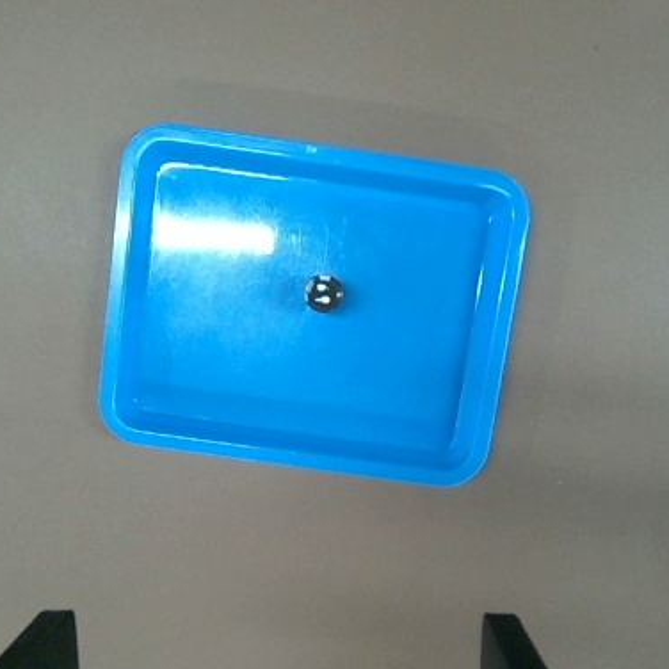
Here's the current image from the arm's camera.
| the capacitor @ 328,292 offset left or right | 1.4 cm to the right |
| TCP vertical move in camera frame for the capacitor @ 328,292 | up |
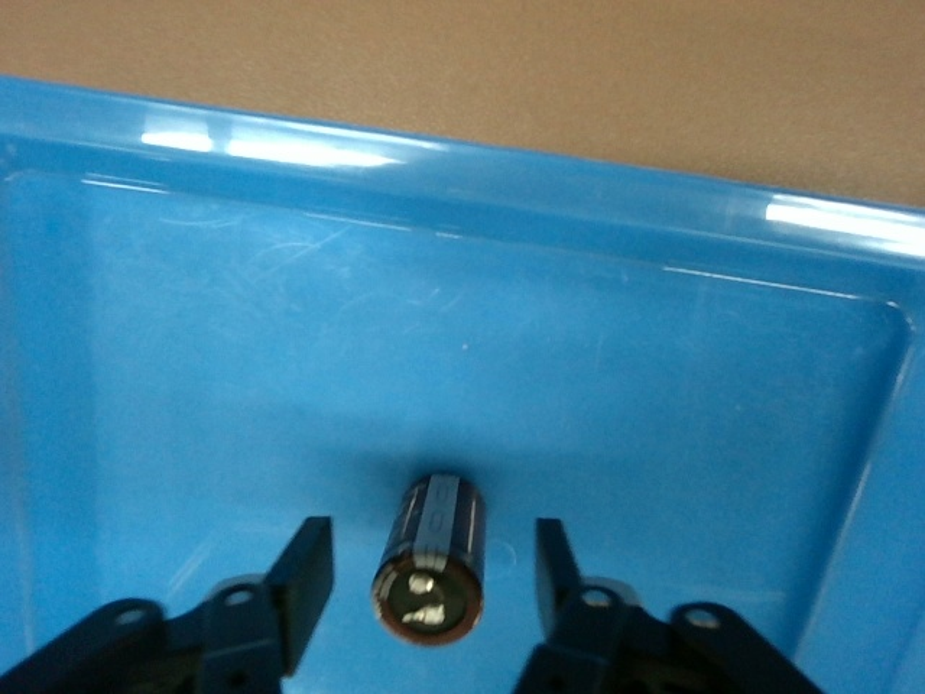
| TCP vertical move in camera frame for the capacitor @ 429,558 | up |
